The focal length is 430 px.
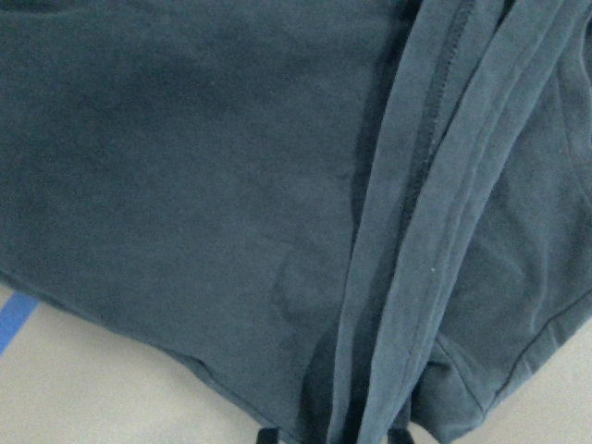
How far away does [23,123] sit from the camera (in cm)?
15.7

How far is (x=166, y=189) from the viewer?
0.170 metres

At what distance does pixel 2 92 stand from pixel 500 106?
0.199 m

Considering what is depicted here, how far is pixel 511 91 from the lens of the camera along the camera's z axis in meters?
0.189

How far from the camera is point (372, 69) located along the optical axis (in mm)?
185

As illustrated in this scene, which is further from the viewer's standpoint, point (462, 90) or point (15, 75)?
point (462, 90)

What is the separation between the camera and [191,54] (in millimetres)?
168

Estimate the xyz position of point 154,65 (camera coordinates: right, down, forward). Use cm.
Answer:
(-5.5, -6.0, 16.5)

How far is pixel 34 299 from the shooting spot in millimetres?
164

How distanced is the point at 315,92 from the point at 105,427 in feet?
0.531

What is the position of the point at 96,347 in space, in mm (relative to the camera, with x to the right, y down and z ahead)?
(-80, 50, 170)

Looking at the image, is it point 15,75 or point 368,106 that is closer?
point 15,75

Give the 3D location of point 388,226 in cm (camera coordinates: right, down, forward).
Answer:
(3.8, 0.2, 17.8)

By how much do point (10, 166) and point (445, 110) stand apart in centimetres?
17.1

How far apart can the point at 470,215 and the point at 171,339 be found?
0.134 meters

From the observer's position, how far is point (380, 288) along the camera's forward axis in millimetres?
173

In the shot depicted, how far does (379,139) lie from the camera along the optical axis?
182 millimetres

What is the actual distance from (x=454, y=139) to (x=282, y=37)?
0.082 metres

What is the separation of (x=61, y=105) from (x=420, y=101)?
0.142 metres

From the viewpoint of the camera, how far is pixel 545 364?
0.717 feet
